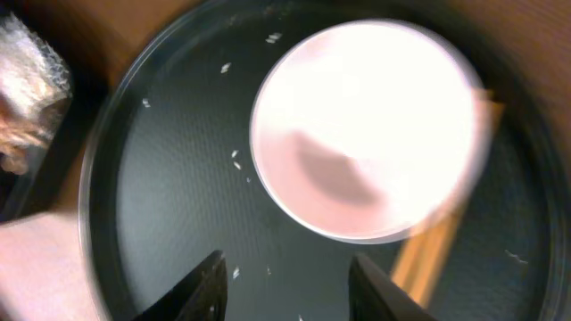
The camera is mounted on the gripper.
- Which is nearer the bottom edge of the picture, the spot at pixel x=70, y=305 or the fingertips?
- the spot at pixel x=70, y=305
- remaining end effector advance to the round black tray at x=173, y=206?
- about 6 in
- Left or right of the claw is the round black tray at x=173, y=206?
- left
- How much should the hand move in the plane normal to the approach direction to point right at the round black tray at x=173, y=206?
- 4 in to the left / 3 in down
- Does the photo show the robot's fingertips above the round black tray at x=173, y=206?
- no
